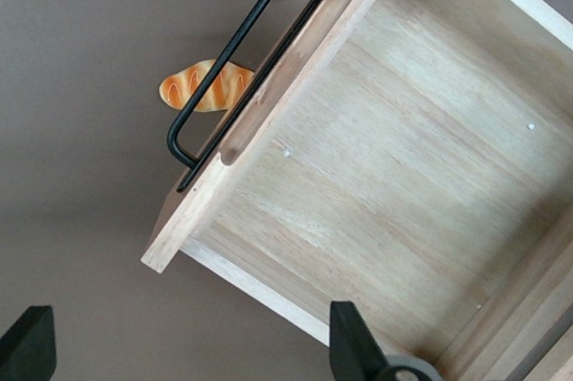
Check whether the small orange bread roll at [233, 81] sits less than 180 mm away from the jaw tips. No
